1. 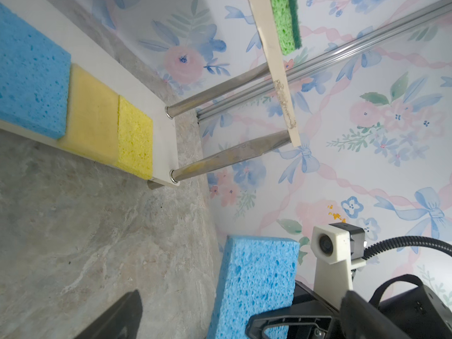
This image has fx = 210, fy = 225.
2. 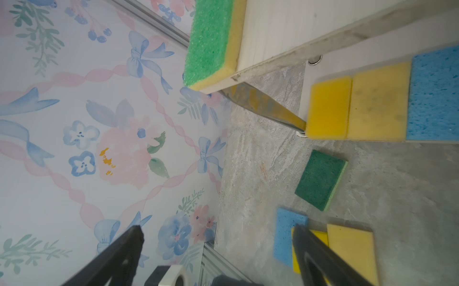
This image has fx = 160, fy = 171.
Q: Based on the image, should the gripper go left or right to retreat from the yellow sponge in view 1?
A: right
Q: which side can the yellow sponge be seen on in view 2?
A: right
